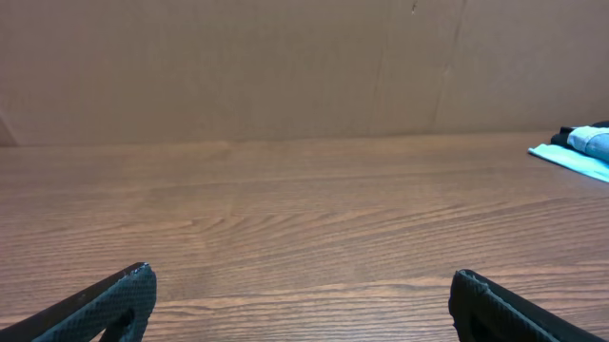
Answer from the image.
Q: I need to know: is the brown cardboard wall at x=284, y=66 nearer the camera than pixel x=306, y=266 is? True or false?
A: False
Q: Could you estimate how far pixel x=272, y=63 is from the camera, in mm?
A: Pixel x=272, y=63 sits about 541 mm away.
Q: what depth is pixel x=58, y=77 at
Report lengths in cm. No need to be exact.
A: The depth is 51 cm.
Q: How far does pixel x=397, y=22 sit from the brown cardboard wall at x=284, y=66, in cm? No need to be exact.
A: About 21 cm apart.
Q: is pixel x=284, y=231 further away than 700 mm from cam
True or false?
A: False
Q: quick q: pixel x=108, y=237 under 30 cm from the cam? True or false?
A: False
